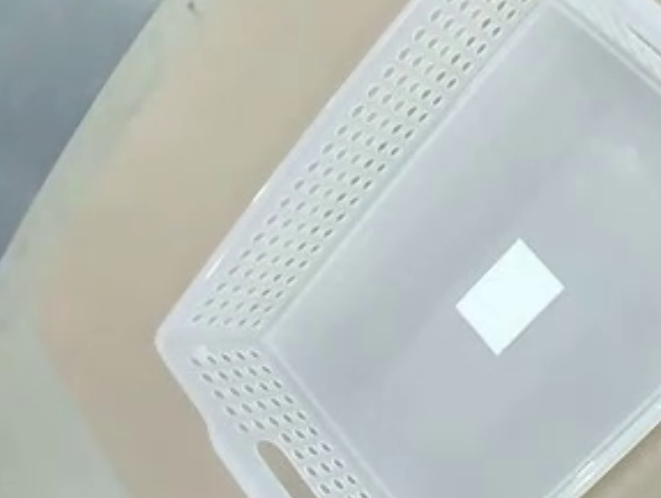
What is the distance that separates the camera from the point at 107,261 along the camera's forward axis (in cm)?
58.5

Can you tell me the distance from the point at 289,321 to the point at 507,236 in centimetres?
14.6

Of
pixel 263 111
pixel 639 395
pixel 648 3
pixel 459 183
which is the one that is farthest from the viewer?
pixel 263 111

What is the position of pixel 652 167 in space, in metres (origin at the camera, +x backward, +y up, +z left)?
(-0.381, 0.042, -0.155)

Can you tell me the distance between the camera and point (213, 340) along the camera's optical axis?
47.7 cm

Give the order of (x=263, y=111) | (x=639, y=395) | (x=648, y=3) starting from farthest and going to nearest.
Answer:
(x=263, y=111) → (x=639, y=395) → (x=648, y=3)

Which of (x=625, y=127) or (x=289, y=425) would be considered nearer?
(x=625, y=127)

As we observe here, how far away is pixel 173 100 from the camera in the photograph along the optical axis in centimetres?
56.1

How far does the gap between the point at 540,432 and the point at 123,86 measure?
1605mm

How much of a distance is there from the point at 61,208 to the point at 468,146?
163.0 centimetres

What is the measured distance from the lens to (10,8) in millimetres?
2135

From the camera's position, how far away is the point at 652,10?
1.040 feet

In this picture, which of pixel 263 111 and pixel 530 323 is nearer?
pixel 530 323

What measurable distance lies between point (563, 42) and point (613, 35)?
0.098 feet

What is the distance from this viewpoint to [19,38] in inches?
82.29

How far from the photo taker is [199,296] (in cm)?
44.7

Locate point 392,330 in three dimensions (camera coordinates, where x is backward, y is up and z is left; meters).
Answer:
(-0.454, -0.045, -0.034)

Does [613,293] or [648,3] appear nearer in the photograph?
[648,3]

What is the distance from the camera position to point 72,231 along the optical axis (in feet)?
2.00

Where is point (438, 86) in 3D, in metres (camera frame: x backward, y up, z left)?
(-0.432, 0.086, -0.055)

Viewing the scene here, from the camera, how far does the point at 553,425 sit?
1.305 feet

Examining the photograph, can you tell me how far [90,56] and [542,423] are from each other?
1744mm

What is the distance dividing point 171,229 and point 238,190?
2.45 inches
